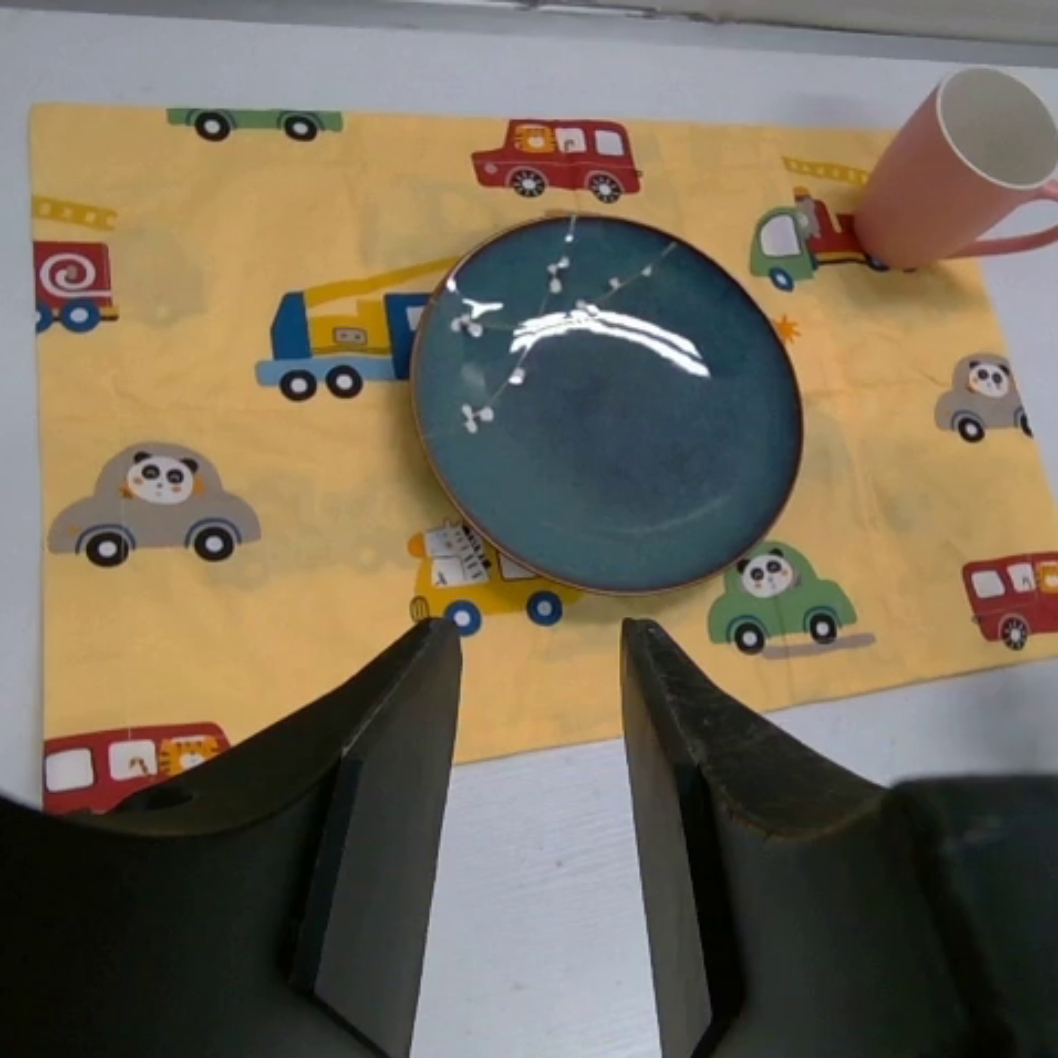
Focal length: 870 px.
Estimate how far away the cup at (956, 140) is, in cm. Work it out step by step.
Physical size ≈ 10.9 cm
Edge pixels: (947, 78), (974, 256)
Size in the image = √((974 − 947)² + (256 − 78)²) = 180 px
Distance = focal length × physical size / size in the image = 870 × 10.9 / 180 = 52.7 cm
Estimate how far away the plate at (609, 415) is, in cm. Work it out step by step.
Physical size ≈ 21.3 cm
Edge pixels: (462, 261), (748, 548)
Size in the image = √((748 − 462)² + (548 − 261)²) = 405 px
Distance = focal length × physical size / size in the image = 870 × 21.3 / 405 = 45.8 cm
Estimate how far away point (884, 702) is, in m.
0.48
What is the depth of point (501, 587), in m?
0.44
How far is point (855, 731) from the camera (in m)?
0.47
